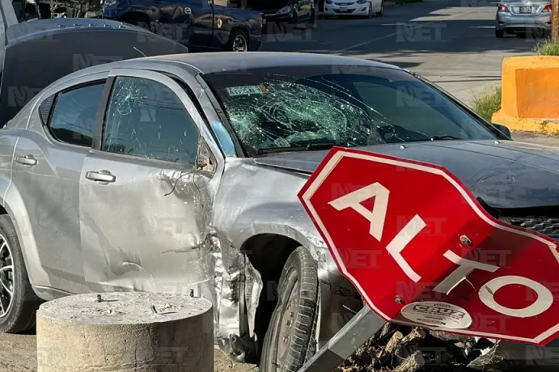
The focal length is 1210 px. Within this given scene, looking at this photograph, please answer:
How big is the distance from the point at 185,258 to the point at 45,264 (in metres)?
1.17

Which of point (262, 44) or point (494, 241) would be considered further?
point (262, 44)

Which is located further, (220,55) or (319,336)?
(220,55)

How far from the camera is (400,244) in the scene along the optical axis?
335 cm

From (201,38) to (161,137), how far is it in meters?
17.2

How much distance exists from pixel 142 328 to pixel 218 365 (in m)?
2.65

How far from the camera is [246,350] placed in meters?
5.19

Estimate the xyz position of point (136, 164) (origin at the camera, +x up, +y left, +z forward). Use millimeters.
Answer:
(103, 684, 5773)

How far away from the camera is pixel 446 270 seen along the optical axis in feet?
10.9

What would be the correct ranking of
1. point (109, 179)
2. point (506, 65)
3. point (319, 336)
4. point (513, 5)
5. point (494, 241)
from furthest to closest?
point (513, 5)
point (506, 65)
point (109, 179)
point (319, 336)
point (494, 241)

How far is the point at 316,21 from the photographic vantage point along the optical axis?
44.2 m

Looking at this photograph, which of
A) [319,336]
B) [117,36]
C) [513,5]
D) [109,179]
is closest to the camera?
[319,336]

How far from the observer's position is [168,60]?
6194 millimetres

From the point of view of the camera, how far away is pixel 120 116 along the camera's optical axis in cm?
614

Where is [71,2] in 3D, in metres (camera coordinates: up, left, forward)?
(3.25, 3.67, 21.24)

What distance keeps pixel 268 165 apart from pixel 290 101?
2.26 feet

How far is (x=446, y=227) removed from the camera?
129 inches

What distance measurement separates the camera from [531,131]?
1572 cm

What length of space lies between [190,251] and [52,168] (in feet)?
4.19

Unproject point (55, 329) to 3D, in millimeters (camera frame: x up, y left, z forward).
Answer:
(-413, 644, 3481)

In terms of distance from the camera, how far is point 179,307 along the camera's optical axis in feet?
12.0

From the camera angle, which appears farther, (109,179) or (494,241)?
(109,179)

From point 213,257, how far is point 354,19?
41120 millimetres
